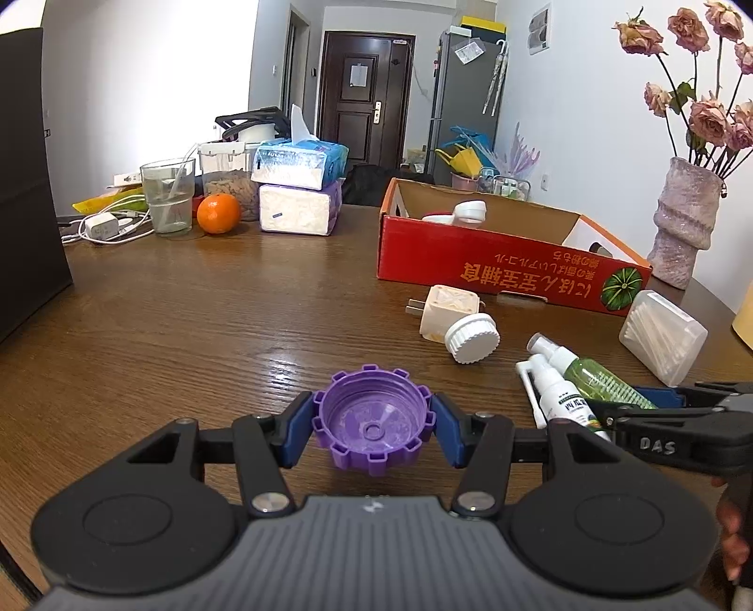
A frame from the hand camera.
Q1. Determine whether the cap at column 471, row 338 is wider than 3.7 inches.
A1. nope

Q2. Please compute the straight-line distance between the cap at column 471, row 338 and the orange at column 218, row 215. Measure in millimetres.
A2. 369 millimetres

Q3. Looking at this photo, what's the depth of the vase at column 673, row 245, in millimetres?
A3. 475 millimetres

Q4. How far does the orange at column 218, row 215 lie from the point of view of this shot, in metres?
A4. 0.429 metres

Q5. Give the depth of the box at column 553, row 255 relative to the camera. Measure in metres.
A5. 0.327 metres

